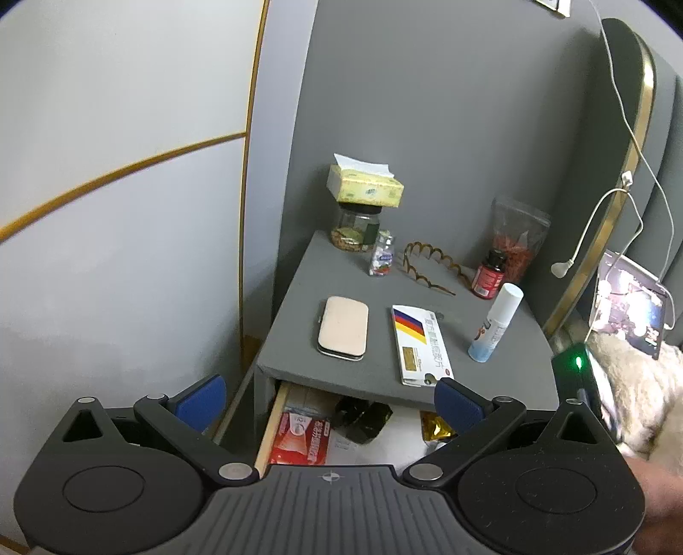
Input: Is the separation between the spot at pixel (348,182) and the camera under 1000 millimeters?
A. Yes
B. No
Output: A.
Input: Find the depth of the spot at pixel (539,331).
A. 1097 millimeters
B. 546 millimeters
Output: B.
Input: So how far away from us is the spot at pixel (82,288) in this picture?
A. 108 millimeters
B. 219 millimeters
C. 446 millimeters
Output: B.
